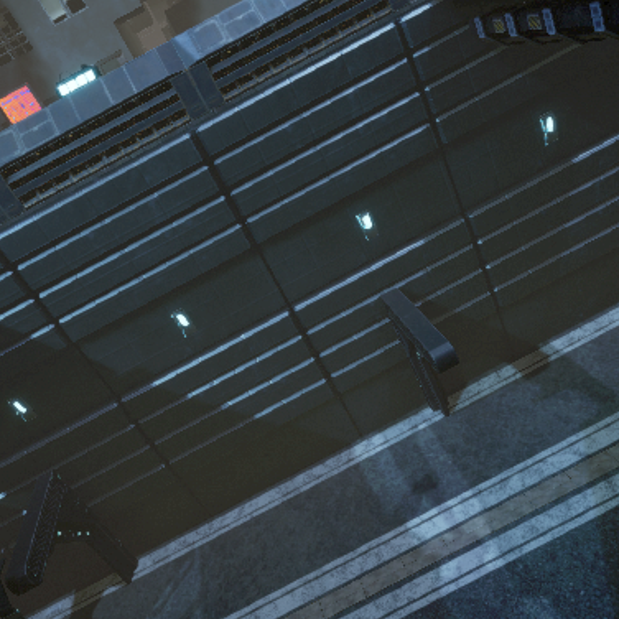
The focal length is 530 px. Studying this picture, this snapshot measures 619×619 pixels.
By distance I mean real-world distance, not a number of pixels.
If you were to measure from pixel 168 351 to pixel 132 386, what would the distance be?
1.60 meters

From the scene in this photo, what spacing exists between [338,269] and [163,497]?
387 inches

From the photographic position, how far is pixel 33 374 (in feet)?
49.8

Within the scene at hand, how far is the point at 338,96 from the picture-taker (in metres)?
13.5

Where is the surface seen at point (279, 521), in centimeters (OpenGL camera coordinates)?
(-107, -677, -1787)

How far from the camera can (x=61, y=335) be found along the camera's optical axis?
14.7 meters

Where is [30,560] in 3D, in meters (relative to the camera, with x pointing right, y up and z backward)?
(-7.25, -6.41, -13.83)

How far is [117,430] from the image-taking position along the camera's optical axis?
16599mm

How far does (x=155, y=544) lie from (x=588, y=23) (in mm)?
19633

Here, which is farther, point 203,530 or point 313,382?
point 203,530

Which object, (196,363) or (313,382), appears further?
(313,382)

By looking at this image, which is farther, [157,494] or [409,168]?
[157,494]

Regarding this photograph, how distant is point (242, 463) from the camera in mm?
18429

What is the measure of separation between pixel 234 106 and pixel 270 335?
6.80 metres

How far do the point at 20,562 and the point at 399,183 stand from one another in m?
14.3

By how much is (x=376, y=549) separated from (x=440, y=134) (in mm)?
11831

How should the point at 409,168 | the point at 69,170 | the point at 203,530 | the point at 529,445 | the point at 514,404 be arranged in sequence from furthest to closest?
the point at 203,530 > the point at 514,404 > the point at 529,445 > the point at 409,168 > the point at 69,170

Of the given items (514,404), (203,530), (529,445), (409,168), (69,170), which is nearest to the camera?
(69,170)

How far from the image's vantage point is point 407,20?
1307 centimetres

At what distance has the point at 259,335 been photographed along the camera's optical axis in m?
16.1

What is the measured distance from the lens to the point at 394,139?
14597 millimetres

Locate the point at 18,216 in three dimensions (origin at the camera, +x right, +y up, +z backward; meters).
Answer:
(-7.73, 2.49, -13.29)

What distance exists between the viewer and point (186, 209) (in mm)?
13918
